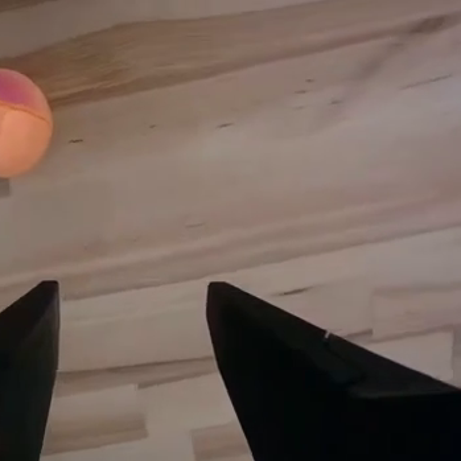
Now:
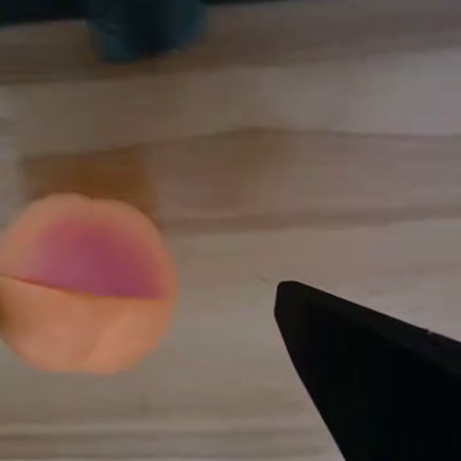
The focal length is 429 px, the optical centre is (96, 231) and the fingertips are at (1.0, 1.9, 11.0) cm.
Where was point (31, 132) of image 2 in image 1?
out of view
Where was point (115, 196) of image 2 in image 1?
[44, 79]
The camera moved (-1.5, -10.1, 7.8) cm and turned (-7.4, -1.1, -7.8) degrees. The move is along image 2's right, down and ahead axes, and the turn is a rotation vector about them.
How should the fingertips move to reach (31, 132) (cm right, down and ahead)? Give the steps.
In image 1: out of view, so can't triangulate
Estimated depth ≈ 13.0 cm
Right of the camera = (x - centre x) · depth / focal length = (31 - 96) · 13.0 / 429 = -2.0 cm
Down from the camera = (y - centre y) · depth / focal length = (132 - 231) · 13.0 / 429 = -3.0 cm
Offset = (right, down, depth) - fingertips = (-2.0, -3.0, 13.0) - (1.0, 1.9, 11.0) = (-3.0, -4.9, 2.0) cm
Would closing now pinch that exact spot? no
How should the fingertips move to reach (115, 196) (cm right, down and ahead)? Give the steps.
In image 1: (44, 79)
Lens distortion: small
With the camera's turn undone = (44, 79) rotated by (7.4, 1.1, 7.8) degrees = (76, 8)
Shift in y = 8 - 196 = -188 px
Pixels from centre = 8 - 231 = -223 px
Depth = (focal length · move down - pixels from centre · move ahead) / shift = (429 · (-10.1) - (-223) · 7.8) / (-188) = (-4332.9 - (-1739.4)) / (-188) = -2593.5 / (-188) = 13.8 cm
Right of the camera = (x - centre x) · depth / focal length = (115 - 96) · 13.8 / 429 = 0.6 cm
Down from the camera = (y - centre y) · depth / focal length = (196 - 231) · 13.8 / 429 = -1.1 cm
Offset = (right, down, depth) - fingertips = (0.6, -1.1, 13.8) - (1.0, 1.9, 11.0) = (-0.4, -3.0, 2.8) cm
Would closing now pinch that exact spot? no
